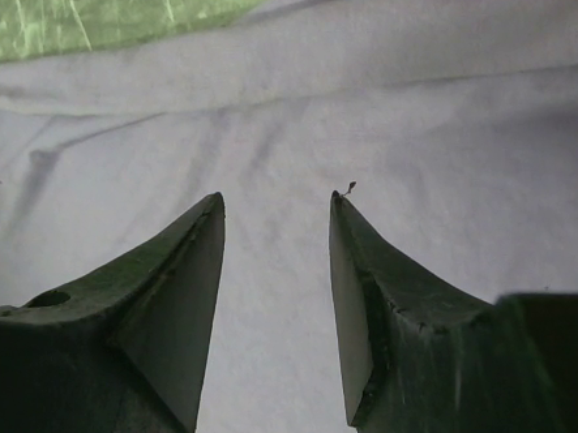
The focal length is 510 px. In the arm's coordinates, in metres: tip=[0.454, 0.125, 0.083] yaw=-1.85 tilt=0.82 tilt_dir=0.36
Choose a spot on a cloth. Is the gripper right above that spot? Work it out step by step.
Cloth: pixel (487, 61)
Spot straight below the gripper: (371, 158)
Gap right in the picture ≈ 0.042 m
Gap up in the picture ≈ 0.040 m
Picture right, in the arm's axes = (cos(yaw), sin(yaw)) = (cos(-1.85), sin(-1.85)) = (-0.276, -0.961)
Picture up, in the arm's axes = (-sin(yaw), cos(yaw)) = (0.961, -0.276)
Move = gap right × picture right + gap up × picture up = 0.042 × (-0.276, -0.961) + 0.040 × (0.961, -0.276) = (0.027, -0.051) m
New position = tip + move = (0.454, 0.125) + (0.027, -0.051) = (0.481, 0.074) m
Distance to move = √(0.027² + (-0.051)²) = 0.058 m
Lined up (within 0.02 m)? 0.058 ≥ 0.02, so no
